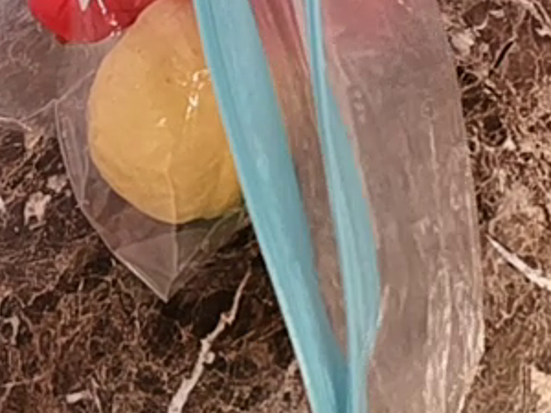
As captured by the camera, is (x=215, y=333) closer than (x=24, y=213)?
Yes

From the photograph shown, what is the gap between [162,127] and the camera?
0.192m

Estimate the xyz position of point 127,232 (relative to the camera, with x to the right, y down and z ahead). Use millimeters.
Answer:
(-61, 11, 256)

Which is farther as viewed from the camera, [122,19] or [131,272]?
[131,272]

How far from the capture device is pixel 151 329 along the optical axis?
0.804 feet

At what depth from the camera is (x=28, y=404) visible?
0.241 m

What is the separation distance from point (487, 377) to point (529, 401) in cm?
2.0

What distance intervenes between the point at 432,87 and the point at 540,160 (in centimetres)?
5.5

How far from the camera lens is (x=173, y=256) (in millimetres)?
252

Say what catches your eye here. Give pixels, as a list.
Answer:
- blue zipper strip (239, 63)

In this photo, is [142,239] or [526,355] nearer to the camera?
[526,355]

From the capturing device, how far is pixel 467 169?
248 mm

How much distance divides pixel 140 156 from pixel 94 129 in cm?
2.2

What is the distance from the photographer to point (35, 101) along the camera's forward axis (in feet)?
0.910

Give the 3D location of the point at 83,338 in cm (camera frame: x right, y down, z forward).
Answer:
(-7.8, 5.4, 24.7)

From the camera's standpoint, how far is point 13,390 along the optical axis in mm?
243

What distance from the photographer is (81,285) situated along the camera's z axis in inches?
9.94

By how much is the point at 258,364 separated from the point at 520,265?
110mm
